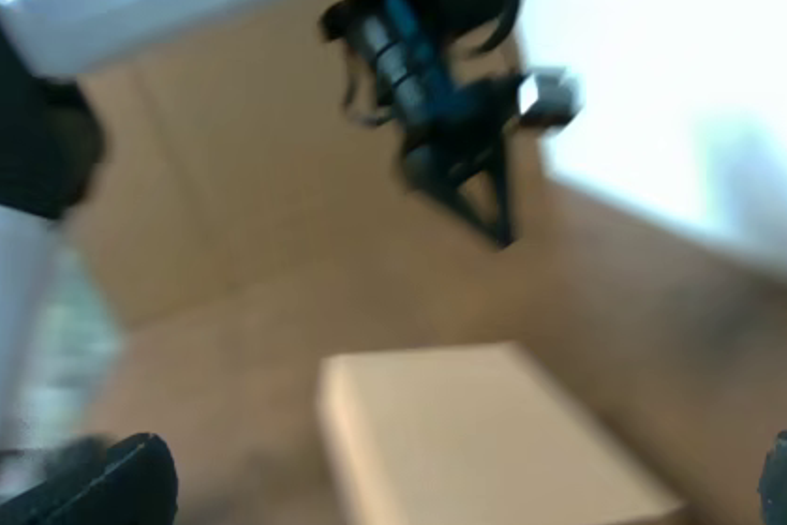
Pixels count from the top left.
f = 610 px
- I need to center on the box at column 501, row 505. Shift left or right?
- Right, no doubt.
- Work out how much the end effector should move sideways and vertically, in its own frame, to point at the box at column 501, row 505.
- It's 1.8 centimetres right and 15.9 centimetres down.
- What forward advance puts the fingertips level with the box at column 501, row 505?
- About 14.5 centimetres along the axis.
